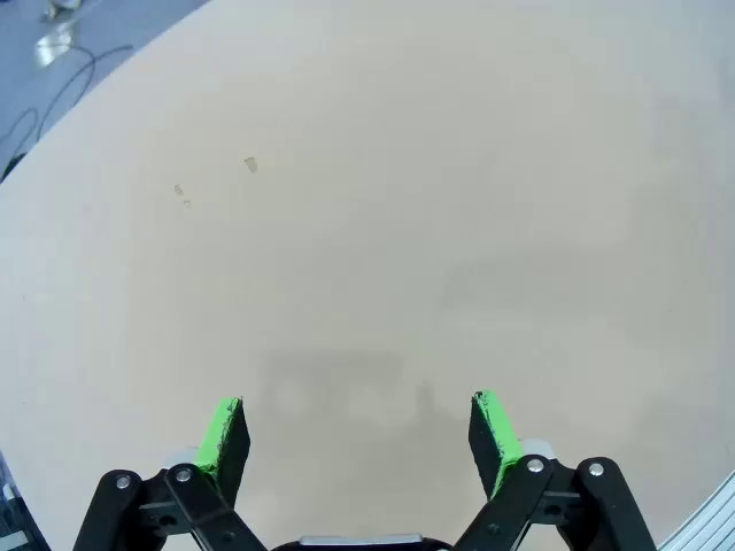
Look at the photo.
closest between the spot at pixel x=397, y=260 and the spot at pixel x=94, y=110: The spot at pixel x=397, y=260
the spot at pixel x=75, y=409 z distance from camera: 26.7 cm
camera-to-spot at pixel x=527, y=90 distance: 26.2 cm
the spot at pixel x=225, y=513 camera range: 8.0 cm
